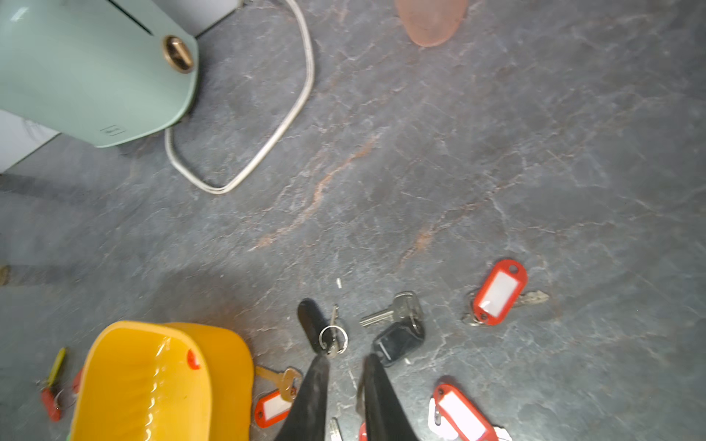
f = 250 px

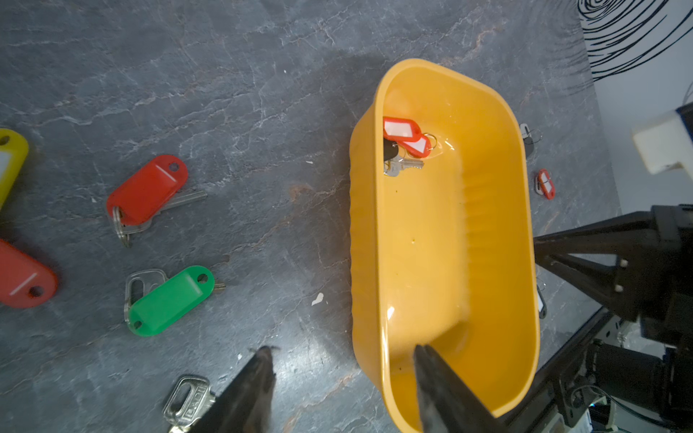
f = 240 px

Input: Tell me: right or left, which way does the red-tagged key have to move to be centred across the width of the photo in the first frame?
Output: left
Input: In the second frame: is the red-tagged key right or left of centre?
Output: left
